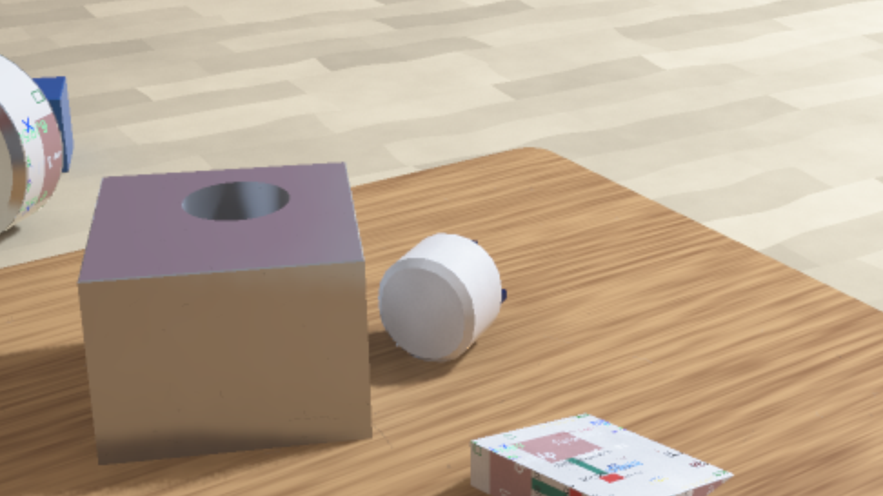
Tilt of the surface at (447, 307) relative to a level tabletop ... 90 deg
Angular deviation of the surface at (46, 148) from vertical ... 3 deg
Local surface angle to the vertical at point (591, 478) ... 75 deg
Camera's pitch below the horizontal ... 24 deg
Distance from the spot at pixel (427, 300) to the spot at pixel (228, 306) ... 4 inches
